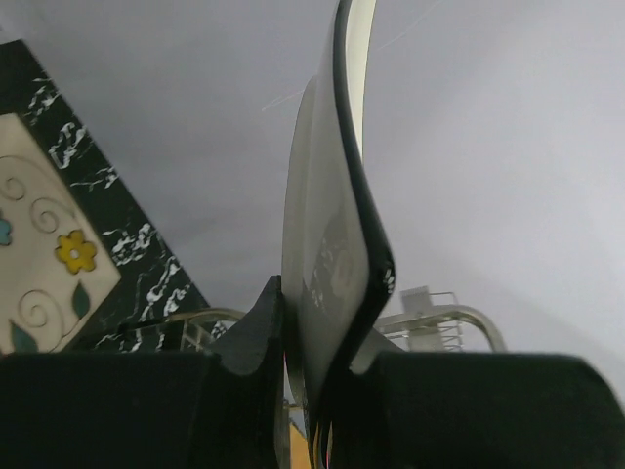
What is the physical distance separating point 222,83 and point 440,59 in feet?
0.849

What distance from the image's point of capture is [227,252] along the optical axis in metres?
0.621

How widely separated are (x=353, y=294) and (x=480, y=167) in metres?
0.512

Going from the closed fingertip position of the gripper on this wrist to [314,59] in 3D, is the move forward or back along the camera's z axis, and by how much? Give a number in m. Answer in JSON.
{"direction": "forward", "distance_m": 0.288}

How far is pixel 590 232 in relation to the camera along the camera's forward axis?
58.3 cm

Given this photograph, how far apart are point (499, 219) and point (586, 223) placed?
13.5 centimetres

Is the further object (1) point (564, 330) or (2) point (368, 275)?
(1) point (564, 330)

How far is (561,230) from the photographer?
1.905 ft

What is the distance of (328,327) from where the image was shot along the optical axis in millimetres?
82

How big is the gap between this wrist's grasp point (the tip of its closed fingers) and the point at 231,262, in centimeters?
50.4

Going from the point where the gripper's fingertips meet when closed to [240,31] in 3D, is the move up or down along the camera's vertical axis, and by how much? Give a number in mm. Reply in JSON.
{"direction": "up", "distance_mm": 250}

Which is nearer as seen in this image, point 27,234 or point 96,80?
point 27,234

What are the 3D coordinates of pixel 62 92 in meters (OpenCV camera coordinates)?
(-0.316, -0.183, 0.472)

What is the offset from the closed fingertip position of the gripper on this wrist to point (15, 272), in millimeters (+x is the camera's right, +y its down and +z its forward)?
(-264, 11, 186)

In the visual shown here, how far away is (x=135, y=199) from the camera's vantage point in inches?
22.18

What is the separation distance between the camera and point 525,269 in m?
0.631

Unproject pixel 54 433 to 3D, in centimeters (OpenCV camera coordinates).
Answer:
(-2.1, 1.6, 3.0)

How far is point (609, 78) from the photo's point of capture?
1.454ft

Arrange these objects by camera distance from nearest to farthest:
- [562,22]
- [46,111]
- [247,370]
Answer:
1. [247,370]
2. [562,22]
3. [46,111]

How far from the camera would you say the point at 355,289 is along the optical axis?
67mm

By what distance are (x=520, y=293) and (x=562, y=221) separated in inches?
6.15

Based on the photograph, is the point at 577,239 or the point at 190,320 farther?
the point at 577,239

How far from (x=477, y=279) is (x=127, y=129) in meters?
0.587

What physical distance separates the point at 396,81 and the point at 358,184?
42.7cm

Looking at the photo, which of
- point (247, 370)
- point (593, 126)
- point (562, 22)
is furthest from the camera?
point (593, 126)

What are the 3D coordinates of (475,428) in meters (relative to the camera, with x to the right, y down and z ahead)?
(0.013, 0.015, 0.031)

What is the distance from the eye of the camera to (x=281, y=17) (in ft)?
1.355
